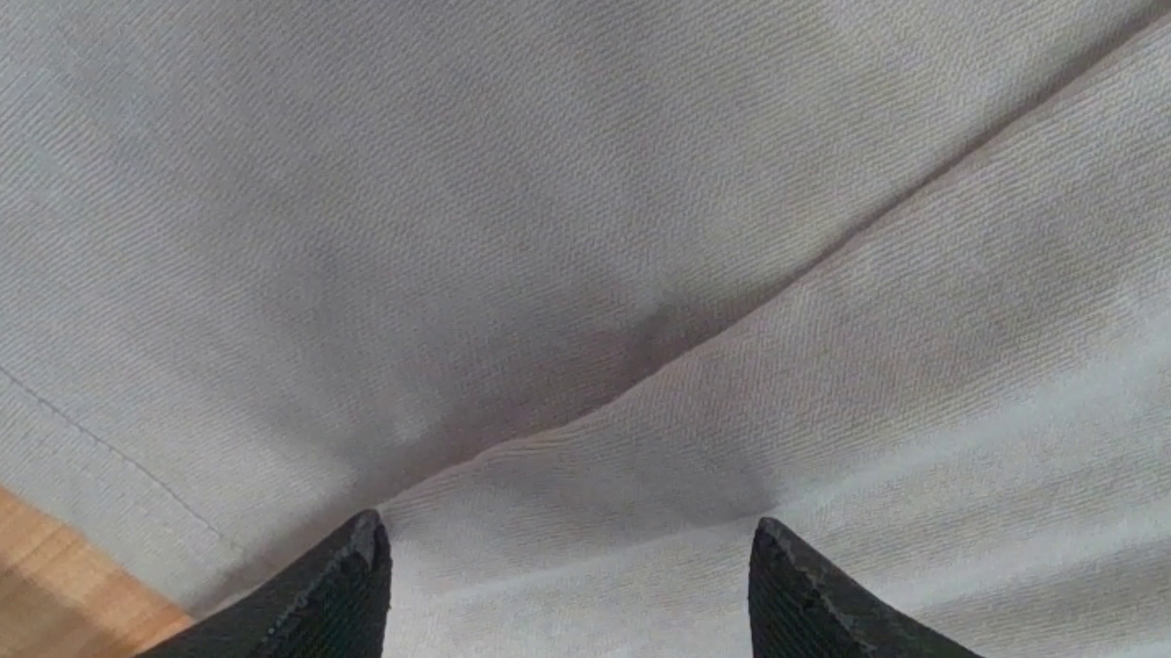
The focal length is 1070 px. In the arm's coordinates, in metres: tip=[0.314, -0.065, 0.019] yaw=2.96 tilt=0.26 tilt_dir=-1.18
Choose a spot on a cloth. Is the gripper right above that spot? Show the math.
Cloth: at (739, 103)
Going straight down, the gripper lands at: (574, 509)
Gap right in the image ≈ 0.017 m
Gap up in the image ≈ 0.061 m
Image right, in the arm's axes = (cos(yaw), sin(yaw)) = (cos(2.96), sin(2.96)) = (-0.984, 0.181)
Image up, in the arm's axes = (-sin(yaw), cos(yaw)) = (-0.181, -0.984)
Move = gap right × image right + gap up × image up = 0.017 × (-0.984, 0.181) + 0.061 × (-0.181, -0.984) = (-0.028, -0.057) m
Target = tip + move = (0.314, -0.065) + (-0.028, -0.057) = (0.286, -0.122) m
Length of the move = √((-0.028)² + (-0.057)²) = 0.064 m
Lined up (within 0.02 m)? 0.064 ≥ 0.02, so no
